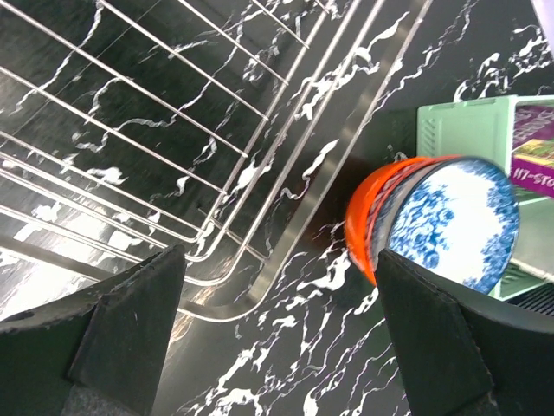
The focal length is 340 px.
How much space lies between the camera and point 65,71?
20.7 centimetres

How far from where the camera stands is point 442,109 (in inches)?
11.64

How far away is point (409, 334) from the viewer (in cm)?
11.0

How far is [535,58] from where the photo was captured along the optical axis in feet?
1.23

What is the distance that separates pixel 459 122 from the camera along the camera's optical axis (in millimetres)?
282

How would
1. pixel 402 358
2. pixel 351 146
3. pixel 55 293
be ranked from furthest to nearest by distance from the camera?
pixel 351 146
pixel 55 293
pixel 402 358

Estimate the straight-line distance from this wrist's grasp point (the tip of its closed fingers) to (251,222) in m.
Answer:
0.13

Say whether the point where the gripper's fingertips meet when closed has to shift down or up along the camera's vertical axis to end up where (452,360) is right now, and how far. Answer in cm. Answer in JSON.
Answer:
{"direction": "down", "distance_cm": 1.7}

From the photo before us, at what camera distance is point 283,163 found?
0.906ft

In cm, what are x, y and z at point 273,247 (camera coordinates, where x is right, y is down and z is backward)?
(-0.5, 3.0, -28.7)

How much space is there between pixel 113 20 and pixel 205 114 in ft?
0.26

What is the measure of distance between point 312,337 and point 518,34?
0.38 m

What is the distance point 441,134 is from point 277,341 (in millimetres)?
236

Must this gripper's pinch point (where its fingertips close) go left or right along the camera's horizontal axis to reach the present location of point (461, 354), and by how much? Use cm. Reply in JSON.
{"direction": "right", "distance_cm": 4.4}

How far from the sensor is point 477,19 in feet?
1.08

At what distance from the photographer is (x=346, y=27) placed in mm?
276

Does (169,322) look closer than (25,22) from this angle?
Yes

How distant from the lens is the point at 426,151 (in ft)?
1.05

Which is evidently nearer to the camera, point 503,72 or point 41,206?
point 41,206

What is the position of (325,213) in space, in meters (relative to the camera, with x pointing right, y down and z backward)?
(0.039, 0.002, -0.300)

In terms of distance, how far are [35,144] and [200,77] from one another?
0.11m

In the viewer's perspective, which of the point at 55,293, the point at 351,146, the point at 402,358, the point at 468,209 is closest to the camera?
the point at 402,358

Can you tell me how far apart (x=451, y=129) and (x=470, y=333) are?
0.26m

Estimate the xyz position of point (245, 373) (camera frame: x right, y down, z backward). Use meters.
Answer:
(-0.031, 0.143, -0.298)

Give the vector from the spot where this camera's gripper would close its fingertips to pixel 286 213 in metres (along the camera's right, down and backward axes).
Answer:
(0.007, -0.018, -0.136)

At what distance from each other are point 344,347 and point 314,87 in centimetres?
24.8
